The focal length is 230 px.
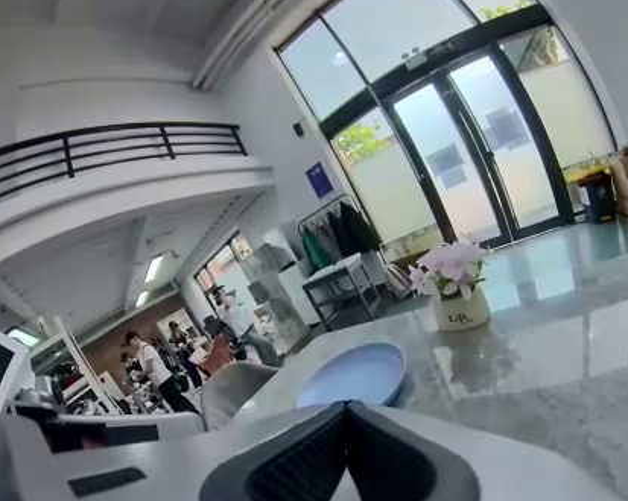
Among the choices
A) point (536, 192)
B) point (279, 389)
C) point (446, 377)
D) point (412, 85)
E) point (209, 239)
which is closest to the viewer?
point (446, 377)

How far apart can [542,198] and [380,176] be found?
2.131 metres

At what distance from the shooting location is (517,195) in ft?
7.079

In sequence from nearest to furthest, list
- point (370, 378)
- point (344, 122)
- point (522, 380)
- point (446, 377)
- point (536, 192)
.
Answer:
1. point (522, 380)
2. point (446, 377)
3. point (370, 378)
4. point (536, 192)
5. point (344, 122)

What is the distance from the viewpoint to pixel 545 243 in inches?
71.14

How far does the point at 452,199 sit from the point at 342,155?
1690 millimetres

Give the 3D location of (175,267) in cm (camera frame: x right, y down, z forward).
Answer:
(-336.0, 33.0, 529.5)

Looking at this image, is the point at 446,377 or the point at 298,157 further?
the point at 298,157

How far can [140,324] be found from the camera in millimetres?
4804

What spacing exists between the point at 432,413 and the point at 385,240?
125.03 inches

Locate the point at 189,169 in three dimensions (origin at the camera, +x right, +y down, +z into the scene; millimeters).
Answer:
(-1468, -978, 2603)

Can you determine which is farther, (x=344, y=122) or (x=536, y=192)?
(x=344, y=122)

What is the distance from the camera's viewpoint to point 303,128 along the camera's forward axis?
3.247 metres

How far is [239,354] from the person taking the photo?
316.4 cm

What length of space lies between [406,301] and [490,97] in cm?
273.2

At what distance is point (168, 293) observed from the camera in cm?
560.4

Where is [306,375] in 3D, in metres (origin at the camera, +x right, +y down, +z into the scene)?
(-0.029, 0.343, 0.576)

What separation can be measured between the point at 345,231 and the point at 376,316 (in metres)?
1.196

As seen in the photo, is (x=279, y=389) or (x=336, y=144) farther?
(x=336, y=144)

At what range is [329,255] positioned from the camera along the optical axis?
3271 millimetres

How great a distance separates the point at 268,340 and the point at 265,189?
2.366m

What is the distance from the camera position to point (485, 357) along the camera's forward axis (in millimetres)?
287

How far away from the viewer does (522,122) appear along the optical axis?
76.70 inches
